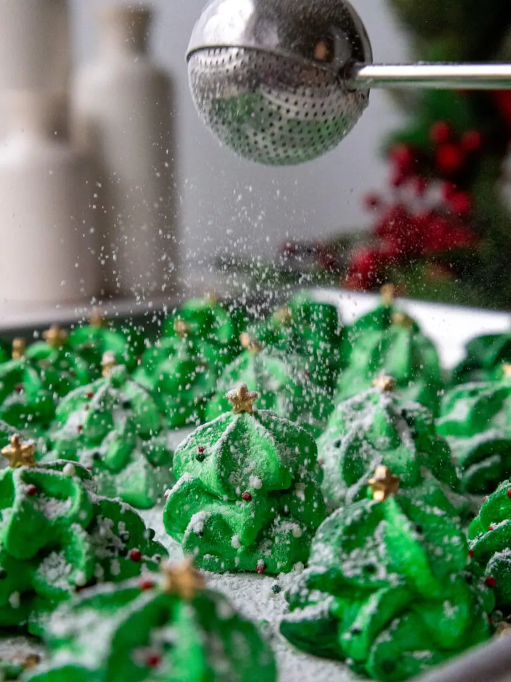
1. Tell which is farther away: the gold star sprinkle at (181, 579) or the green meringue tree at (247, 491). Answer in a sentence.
The green meringue tree is farther.
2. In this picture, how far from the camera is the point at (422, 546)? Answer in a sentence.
Its depth is about 32.6 centimeters.
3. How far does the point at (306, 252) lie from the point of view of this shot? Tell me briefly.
Approximately 56.4 centimeters.
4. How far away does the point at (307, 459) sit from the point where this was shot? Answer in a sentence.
It's about 39.3 centimeters away.
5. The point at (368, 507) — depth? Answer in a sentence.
I'd estimate 33.3 centimeters.
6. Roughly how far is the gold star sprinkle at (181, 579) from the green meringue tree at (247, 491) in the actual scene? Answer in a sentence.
The distance is about 12.7 centimeters.
